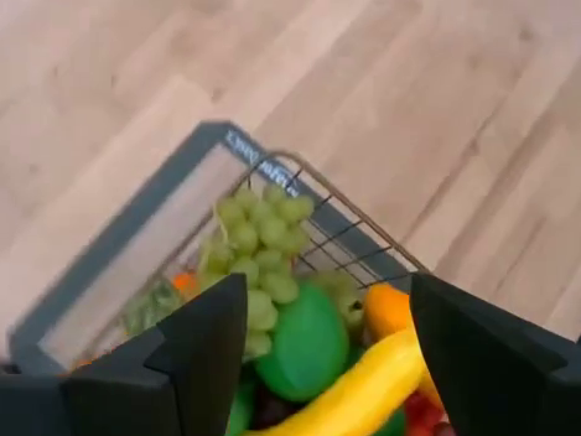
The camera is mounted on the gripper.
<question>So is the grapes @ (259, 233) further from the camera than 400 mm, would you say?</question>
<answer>No</answer>
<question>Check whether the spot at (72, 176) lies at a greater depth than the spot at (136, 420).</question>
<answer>Yes</answer>
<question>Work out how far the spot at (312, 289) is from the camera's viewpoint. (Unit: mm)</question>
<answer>About 265 mm</answer>
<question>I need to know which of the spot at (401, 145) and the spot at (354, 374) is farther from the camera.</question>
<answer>The spot at (401, 145)</answer>
